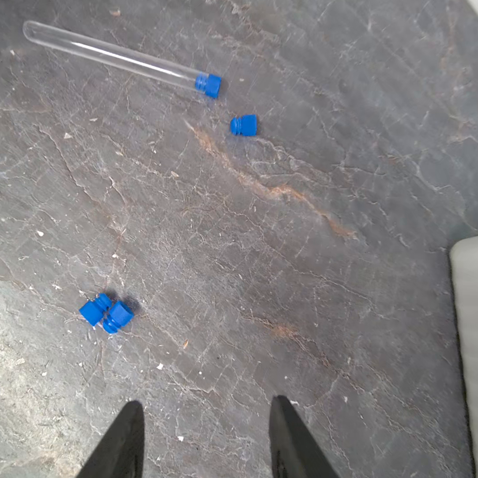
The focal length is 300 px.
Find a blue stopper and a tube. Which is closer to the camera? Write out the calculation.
Blue stopper: pixel (119, 316), depth ≈ 21.8 cm
Tube: pixel (131, 60), depth ≈ 25.5 cm
Comparison: 21.8 < 25.5
Answer: blue stopper
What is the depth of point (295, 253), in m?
0.260
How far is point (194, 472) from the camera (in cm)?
22.8
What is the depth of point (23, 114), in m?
0.235
